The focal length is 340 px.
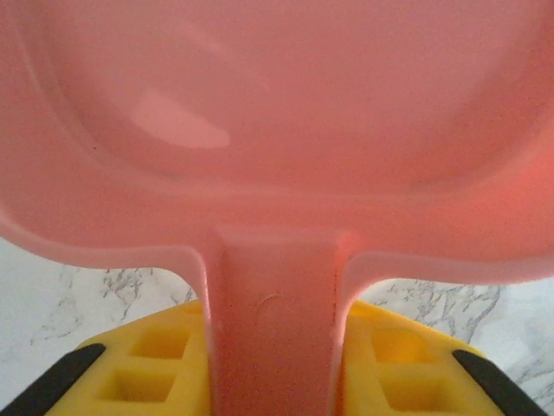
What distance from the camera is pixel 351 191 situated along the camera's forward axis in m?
0.085

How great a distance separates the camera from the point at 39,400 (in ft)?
0.165

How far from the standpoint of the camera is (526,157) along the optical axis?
7.3cm

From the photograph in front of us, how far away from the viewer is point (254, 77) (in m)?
0.083

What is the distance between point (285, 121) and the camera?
0.281 feet

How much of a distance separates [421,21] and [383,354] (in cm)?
7.4

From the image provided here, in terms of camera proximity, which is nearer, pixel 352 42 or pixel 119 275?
pixel 352 42

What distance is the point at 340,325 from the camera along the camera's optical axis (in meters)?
0.060

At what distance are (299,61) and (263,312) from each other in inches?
2.29

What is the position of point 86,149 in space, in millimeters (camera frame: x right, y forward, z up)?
(-48, 86, 14)

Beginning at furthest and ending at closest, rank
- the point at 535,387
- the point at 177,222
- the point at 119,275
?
the point at 535,387 > the point at 119,275 > the point at 177,222

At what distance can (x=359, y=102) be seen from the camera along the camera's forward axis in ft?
0.273

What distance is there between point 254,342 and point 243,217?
0.026 meters

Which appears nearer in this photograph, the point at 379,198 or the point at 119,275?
the point at 379,198

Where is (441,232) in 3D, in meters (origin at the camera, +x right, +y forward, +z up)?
(0.032, 0.065, -0.005)

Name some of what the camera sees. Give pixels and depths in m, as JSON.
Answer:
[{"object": "pink dustpan", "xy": [277, 130], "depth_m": 0.086}]

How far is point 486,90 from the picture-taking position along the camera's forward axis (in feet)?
0.262
